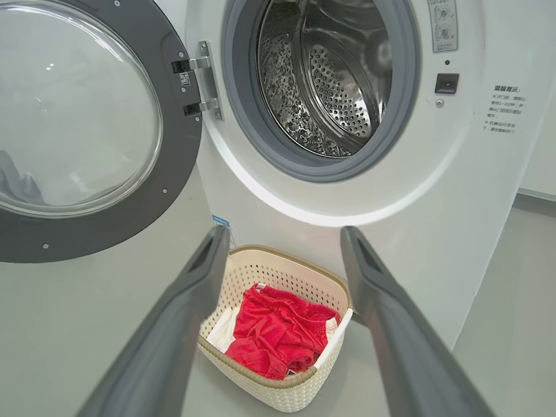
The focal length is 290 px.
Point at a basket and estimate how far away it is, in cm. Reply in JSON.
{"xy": [259, 264], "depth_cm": 62.2}
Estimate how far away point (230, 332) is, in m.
0.576
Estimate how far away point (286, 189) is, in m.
0.550
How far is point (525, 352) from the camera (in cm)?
51.3
